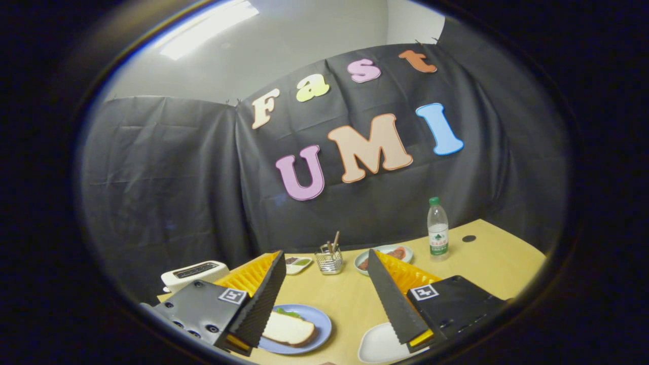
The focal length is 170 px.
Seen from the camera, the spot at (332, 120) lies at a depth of eighty-five centimetres.
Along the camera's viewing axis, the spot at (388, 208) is seventy-six centimetres out.
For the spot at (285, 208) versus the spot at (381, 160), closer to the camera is the spot at (381, 160).
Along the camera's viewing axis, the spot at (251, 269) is ten centimetres out.
